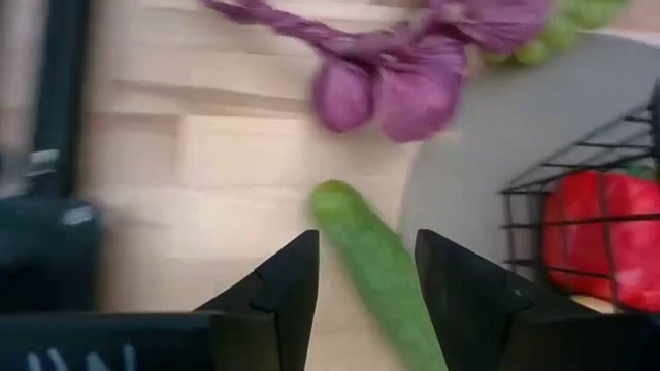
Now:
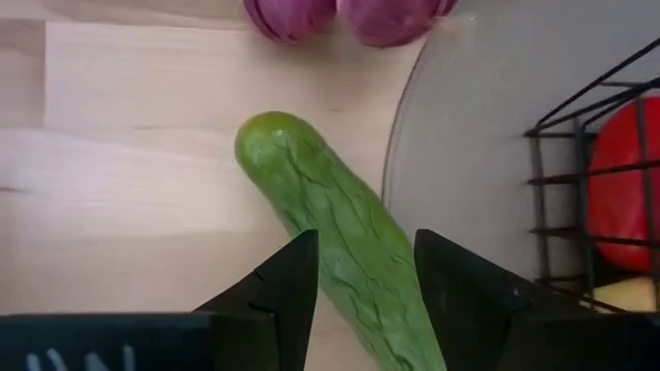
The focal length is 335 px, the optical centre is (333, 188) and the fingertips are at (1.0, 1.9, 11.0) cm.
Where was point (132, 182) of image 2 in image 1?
[233, 221]
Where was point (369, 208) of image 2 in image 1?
[391, 243]
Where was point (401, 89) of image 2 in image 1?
[411, 160]
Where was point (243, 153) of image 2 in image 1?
[316, 207]
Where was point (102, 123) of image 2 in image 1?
[216, 181]
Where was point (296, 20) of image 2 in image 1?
[348, 123]
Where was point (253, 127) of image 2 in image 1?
[322, 191]
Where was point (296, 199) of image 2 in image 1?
[348, 239]
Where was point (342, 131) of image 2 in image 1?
[371, 188]
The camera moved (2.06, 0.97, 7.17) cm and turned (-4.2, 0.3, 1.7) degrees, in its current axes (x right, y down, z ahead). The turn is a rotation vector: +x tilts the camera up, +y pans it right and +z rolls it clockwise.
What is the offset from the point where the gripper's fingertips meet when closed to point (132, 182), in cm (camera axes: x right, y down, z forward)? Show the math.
Same point in image 1: (233, 221)
Lens distortion: small
Without the rotation = (233, 221) rotated by (4.2, -0.3, -1.7) degrees = (232, 199)
Parallax in x = 232 - 132 = 100 px
Pixels from centre = 232 - 333 = -101 px
Depth = (focal length × move right - pixels from centre × move ahead) / parallax = (335 × 2.06 - (-101) × 7.17) / 100 = (690.1 - (-724.17)) / 100 = 1414.27 / 100 = 14.1 cm
Right of the camera = (x - centre x) × depth / focal length = (132 - 333) × 14.1 / 335 = -8.5 cm
Down from the camera = (y - centre y) × depth / focal length = (182 - 188) × 14.1 / 335 = -0.3 cm
Offset = (right, down, depth) - fingertips = (-8.5, -0.3, 14.1) - (1.0, 1.9, 11.0) = (-9.5, -2.2, 3.1) cm
Between the fingers? no
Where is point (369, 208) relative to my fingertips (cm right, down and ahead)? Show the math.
Same point in image 1: (391, 243)
Lens distortion: small
Without the rotation = (391, 243) rotated by (4.2, -0.3, -1.7) degrees = (390, 216)
Parallax in x = 390 - 369 = 21 px
Pixels from centre = 390 - 333 = 57 px
Depth = (focal length × move right - pixels from centre × move ahead) / parallax = (335 × 2.06 - 57 × 7.17) / 21 = (690.1 - 408.69) / 21 = 281.41 / 21 = 13.4 cm
Right of the camera = (x - centre x) × depth / focal length = (369 - 333) × 13.4 / 335 = 1.4 cm
Down from the camera = (y - centre y) × depth / focal length = (208 - 188) × 13.4 / 335 = 0.8 cm
Offset = (right, down, depth) - fingertips = (1.4, 0.8, 13.4) - (1.0, 1.9, 11.0) = (0.4, -1.1, 2.4) cm
Between the fingers? no
